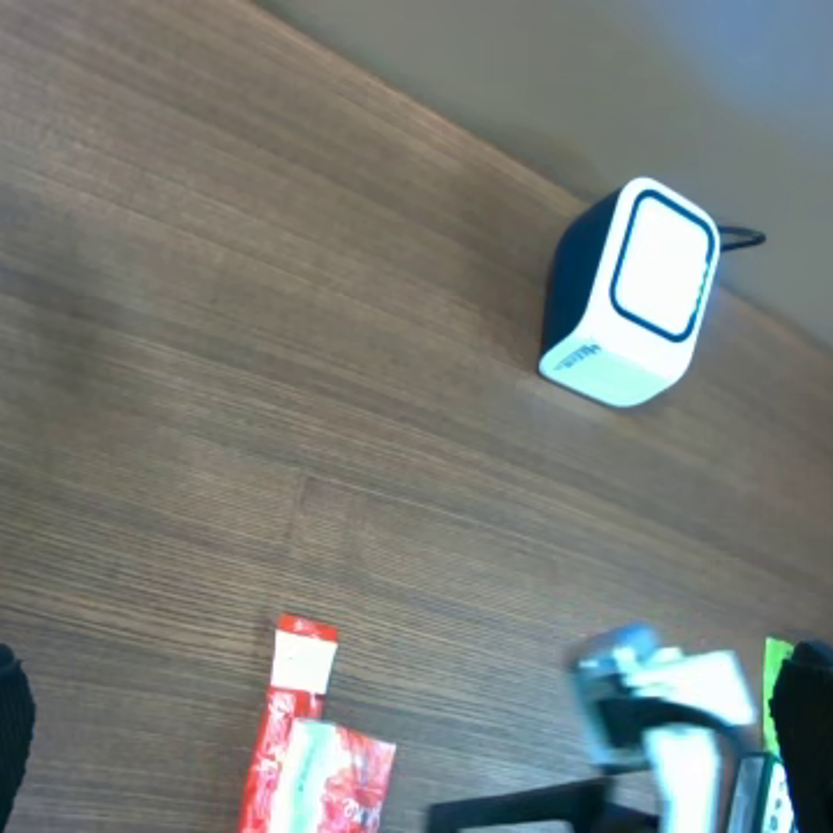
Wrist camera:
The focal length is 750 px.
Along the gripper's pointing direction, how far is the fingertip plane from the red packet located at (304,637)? 212 mm
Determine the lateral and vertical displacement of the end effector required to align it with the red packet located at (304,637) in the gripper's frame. 50 mm left, 186 mm down
